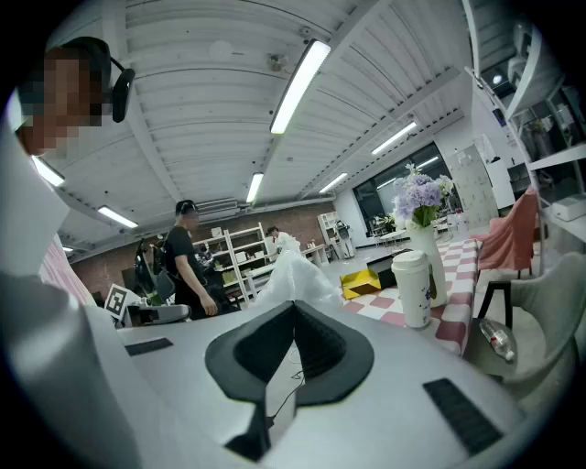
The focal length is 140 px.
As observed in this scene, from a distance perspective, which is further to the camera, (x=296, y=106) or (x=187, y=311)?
(x=296, y=106)

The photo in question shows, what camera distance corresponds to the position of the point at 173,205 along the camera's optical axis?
2818 mm

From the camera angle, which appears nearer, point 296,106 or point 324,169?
point 296,106

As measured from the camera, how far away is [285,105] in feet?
4.00

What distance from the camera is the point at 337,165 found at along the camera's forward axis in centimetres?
350.6

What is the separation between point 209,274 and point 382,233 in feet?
16.67

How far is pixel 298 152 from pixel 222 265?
140.64 inches

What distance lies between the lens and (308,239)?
5.35 m

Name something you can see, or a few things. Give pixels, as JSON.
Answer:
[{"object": "box", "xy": [362, 282]}]

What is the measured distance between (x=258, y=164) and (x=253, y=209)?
1912 mm

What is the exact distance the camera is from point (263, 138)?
2075 mm

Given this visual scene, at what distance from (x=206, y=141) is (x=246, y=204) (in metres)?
2.57

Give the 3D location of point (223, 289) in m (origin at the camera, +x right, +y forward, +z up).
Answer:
(-1.063, 1.828, -0.838)

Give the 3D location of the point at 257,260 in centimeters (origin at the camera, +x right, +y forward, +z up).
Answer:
(-121.3, 427.5, -87.1)

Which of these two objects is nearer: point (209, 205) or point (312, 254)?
point (209, 205)

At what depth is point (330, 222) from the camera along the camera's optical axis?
18.289 ft

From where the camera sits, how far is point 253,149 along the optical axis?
226.9 cm

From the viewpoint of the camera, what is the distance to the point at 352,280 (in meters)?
0.73
